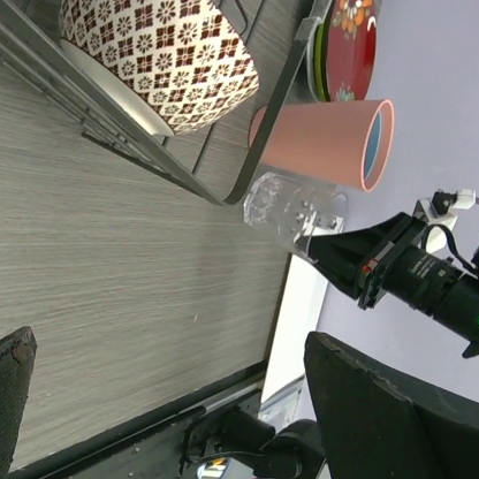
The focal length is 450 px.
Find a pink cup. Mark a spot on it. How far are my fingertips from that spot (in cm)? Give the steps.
Where the fingertips would meet: at (174, 334), depth: about 14.9 cm
Pink cup: at (335, 143), depth: about 41.5 cm
Forward = object depth - fingertip depth = 41.5 - 14.9 = 26.6 cm
Right of the fingertips: about 14.3 cm
Down from the fingertips: about -14.3 cm
Distance = sqrt(forward^2 + right^2 + down^2) = sqrt(26.6^2 + 14.3^2 + (-14.3)^2) = 33.4 cm
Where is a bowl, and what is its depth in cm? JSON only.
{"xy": [168, 60], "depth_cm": 19.8}
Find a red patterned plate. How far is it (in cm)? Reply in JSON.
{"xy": [352, 17], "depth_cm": 54.5}
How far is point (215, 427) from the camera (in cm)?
59.3
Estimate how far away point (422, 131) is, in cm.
75.6
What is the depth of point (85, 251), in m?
0.341
